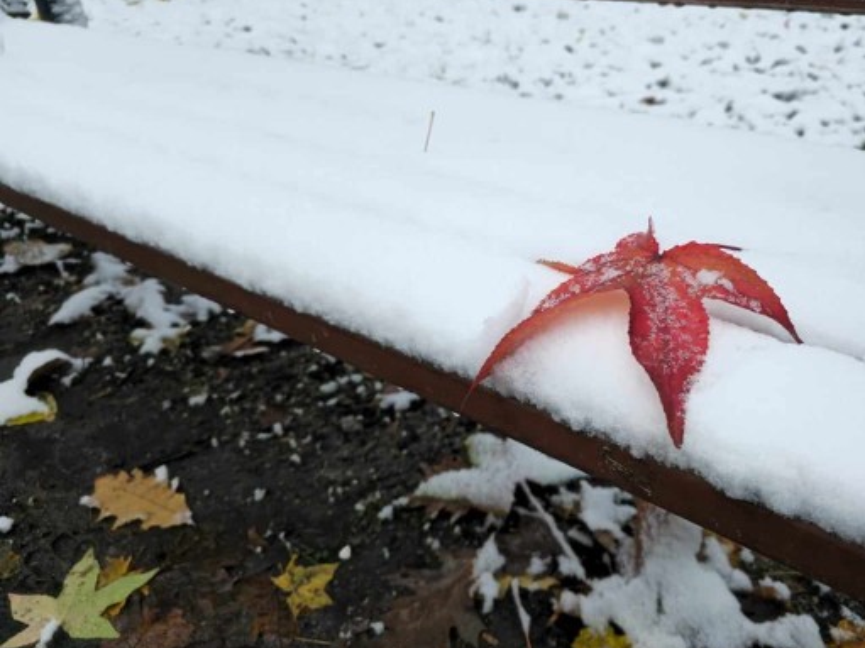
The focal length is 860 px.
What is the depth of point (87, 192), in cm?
56.3
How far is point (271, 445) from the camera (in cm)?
79.1
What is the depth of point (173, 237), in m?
0.52
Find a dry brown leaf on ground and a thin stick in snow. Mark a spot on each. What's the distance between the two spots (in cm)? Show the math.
Dry brown leaf on ground: at (139, 499), depth ≈ 72.4 cm
Thin stick in snow: at (557, 537), depth ≈ 69.4 cm
Gap across the image ≈ 35.1 cm
Depth gap = 72.4 - 69.4 = 3.0 cm
Total distance = √(gap across the image² + depth gap²) = √(35.1² + 3.0²) = 35.2 cm
